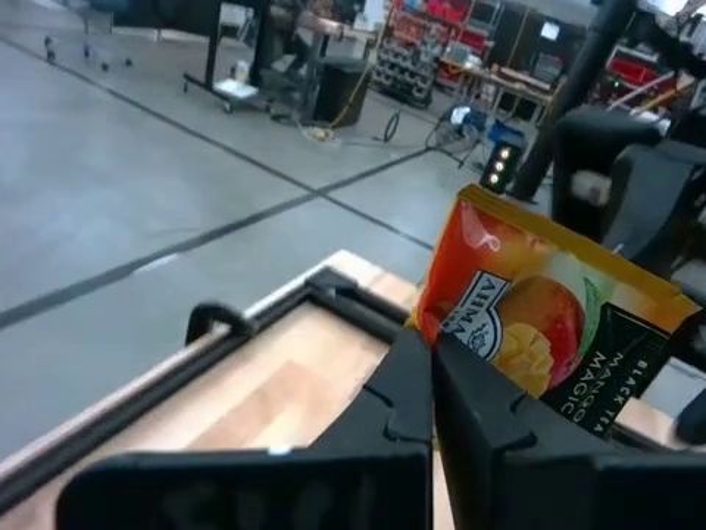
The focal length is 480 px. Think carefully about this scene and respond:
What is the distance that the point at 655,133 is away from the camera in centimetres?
17.2

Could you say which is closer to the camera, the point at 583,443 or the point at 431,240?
the point at 583,443

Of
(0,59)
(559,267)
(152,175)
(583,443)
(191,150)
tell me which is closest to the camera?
(583,443)

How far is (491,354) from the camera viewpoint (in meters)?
0.106

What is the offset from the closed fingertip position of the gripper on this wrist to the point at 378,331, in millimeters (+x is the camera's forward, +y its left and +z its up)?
(560, -18, -74)

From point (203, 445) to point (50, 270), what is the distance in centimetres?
181.7

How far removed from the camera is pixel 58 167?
2.656 metres

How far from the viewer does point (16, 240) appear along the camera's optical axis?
6.744 feet

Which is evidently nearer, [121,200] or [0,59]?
[121,200]

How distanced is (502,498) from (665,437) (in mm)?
744

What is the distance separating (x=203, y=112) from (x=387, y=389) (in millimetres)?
4257

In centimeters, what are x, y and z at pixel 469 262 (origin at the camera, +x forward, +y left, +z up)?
(10.1, -2.5, 0.0)

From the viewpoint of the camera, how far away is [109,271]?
2.014 m

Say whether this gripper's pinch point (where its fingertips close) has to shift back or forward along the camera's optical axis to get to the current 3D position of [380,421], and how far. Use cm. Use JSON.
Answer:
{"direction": "back", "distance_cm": 4.3}

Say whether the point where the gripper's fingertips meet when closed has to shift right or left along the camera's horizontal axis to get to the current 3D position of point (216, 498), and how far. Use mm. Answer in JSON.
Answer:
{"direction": "left", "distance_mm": 30}

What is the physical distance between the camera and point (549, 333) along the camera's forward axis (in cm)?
10.5

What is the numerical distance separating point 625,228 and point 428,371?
10.8cm

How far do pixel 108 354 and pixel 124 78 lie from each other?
333.3 cm

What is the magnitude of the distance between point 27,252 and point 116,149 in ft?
3.926

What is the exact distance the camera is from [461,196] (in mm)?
97

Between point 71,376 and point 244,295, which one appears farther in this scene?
point 244,295

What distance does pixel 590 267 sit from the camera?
0.102 m

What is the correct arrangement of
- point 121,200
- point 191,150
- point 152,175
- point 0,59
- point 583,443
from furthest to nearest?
point 0,59 → point 191,150 → point 152,175 → point 121,200 → point 583,443

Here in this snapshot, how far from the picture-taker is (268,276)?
2253 mm

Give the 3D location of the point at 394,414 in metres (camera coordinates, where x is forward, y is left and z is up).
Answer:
(0.067, -0.006, -0.021)

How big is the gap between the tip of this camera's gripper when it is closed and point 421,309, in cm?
1.2

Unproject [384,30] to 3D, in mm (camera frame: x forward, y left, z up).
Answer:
(4644, -318, 2290)
